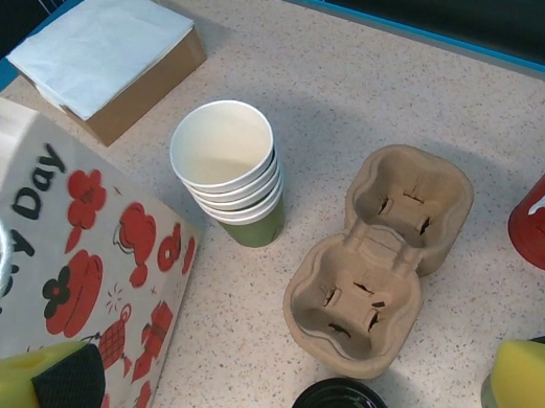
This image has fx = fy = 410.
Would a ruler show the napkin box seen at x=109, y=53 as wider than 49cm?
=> Nope
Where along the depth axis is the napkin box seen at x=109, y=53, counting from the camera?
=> 57.6cm
